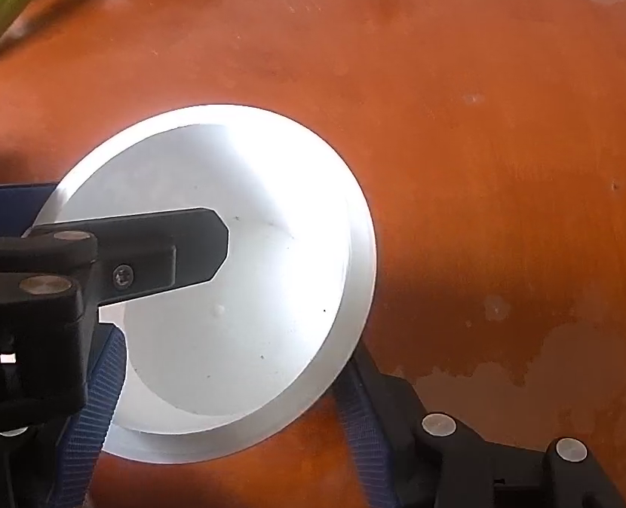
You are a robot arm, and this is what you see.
How far off is pixel (325,179) from pixel (543,344) in cm? Digits only.
12.0
Say which is nearer to the lens: pixel (338,6) or pixel (363,373).
pixel (363,373)
Pixel (599,103) is how far from the camera in cm? Digits only.
24.0
how far is it pixel (550,457) to pixel (338,6)
I need it in cm. Digits only.
33.1
By what amount is pixel (325,179) deeper than pixel (550,457) in cm? Digits only.
5.8
Pixel (467,320) — depth in cm? Digits only.
18.6
Estimate the distance from the camera to pixel (543,344). I need it in cm. Digits only.
17.6
I want to know how far pixel (467,320) is from pixel (599,103). I need it in cm. Digits only.
17.3
